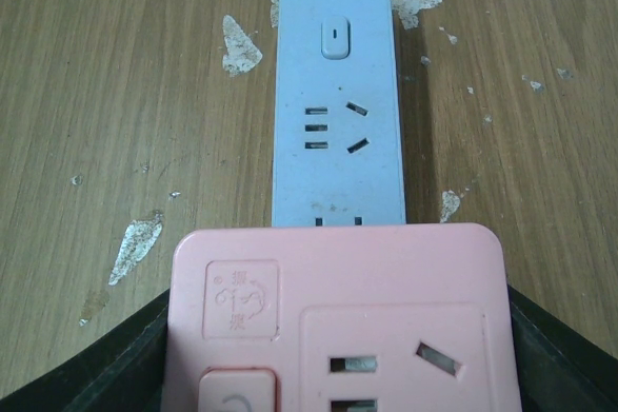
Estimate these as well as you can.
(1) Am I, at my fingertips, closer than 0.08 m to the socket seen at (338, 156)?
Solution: Yes
